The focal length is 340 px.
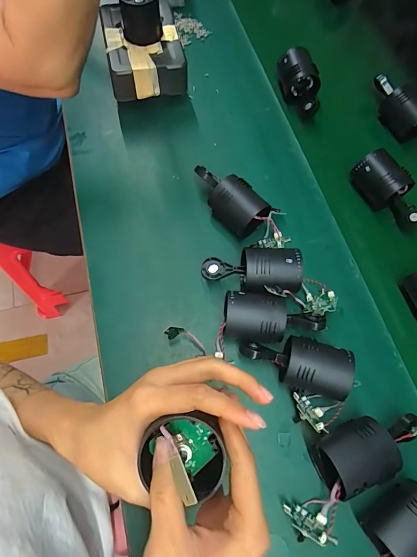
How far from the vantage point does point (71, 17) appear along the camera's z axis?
1.103ft

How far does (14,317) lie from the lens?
1167mm

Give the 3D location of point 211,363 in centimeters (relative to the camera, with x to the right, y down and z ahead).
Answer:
(0.2, 5.9, 23.5)

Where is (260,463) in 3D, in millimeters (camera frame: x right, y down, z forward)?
(54, 195, 359)

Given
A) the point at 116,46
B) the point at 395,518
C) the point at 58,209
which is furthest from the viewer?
the point at 58,209

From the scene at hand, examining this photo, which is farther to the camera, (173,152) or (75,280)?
(75,280)

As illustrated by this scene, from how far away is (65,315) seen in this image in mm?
1184

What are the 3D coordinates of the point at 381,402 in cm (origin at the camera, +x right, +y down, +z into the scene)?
(20.2, 14.5, 40.3)

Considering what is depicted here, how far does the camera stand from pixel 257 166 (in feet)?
1.682

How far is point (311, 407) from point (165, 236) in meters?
0.286

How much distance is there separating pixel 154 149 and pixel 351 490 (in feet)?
1.615

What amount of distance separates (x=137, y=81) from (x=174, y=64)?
0.060 metres

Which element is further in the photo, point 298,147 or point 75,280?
point 75,280

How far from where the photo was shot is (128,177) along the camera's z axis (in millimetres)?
503

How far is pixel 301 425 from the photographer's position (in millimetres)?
381

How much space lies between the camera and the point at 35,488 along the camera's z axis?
24.7 cm

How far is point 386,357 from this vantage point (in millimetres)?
420

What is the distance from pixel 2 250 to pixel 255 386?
2.589 feet

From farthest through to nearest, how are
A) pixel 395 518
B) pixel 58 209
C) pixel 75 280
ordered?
pixel 75 280
pixel 58 209
pixel 395 518

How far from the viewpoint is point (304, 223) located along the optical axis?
48.3 centimetres

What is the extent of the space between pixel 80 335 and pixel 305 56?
104.2cm

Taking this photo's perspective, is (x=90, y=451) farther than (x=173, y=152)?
No

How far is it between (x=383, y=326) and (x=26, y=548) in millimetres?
416
